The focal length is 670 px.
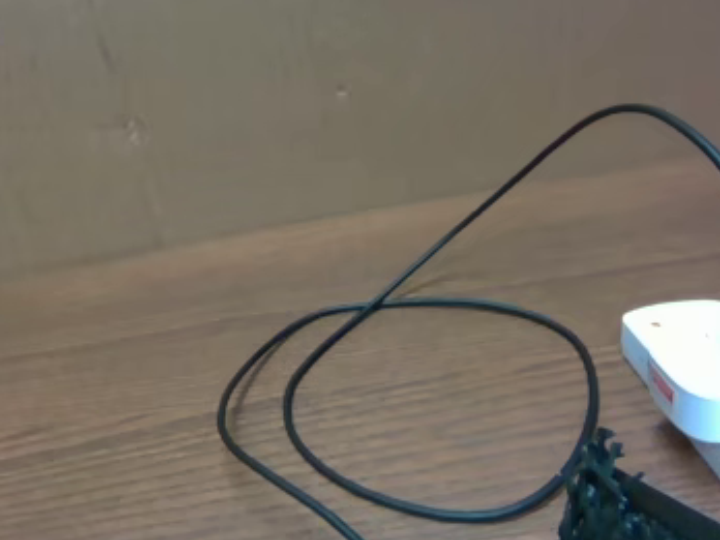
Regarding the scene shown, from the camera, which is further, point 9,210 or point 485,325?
point 9,210

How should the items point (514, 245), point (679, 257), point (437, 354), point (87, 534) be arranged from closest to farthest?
point (87, 534), point (437, 354), point (679, 257), point (514, 245)

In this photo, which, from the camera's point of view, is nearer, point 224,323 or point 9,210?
point 224,323

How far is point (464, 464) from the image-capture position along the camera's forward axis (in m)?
0.350

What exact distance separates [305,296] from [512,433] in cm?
20.3

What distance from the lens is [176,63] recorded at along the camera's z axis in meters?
0.564

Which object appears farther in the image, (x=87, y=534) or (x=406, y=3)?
(x=406, y=3)

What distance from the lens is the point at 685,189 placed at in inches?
22.77

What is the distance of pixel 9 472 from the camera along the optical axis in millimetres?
380

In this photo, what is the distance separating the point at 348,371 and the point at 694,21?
0.414 metres

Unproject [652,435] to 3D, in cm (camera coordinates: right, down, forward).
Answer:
(13.8, 7.9, 35.2)

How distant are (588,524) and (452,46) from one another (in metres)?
0.532

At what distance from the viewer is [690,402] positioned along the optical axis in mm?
306

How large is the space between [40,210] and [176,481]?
0.374m

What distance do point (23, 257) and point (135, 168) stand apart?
0.157 meters

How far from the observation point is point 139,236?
2.084ft

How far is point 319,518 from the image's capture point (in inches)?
12.97

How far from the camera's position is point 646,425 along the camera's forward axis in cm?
35.9

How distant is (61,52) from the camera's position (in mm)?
552

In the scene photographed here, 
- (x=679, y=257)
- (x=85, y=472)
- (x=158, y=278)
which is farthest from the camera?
(x=158, y=278)

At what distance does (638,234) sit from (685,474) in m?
0.235

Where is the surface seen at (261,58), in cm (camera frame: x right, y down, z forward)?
(-8.5, -18.2, 56.9)

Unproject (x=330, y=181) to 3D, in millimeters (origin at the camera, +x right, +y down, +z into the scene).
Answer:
(-30, -82, 624)
